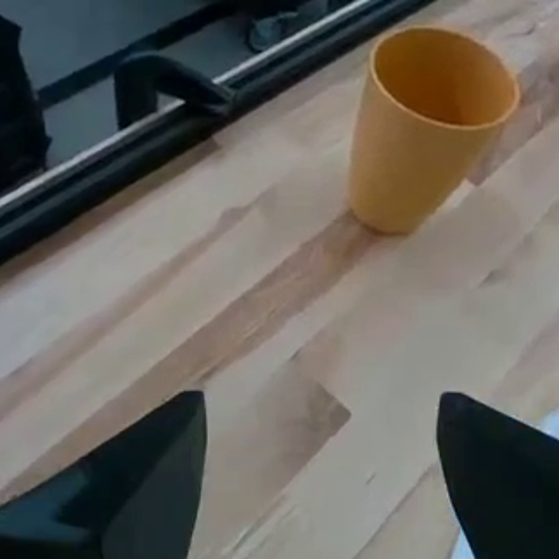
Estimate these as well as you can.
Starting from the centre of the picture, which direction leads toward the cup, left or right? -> right
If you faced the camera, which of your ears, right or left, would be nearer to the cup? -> left
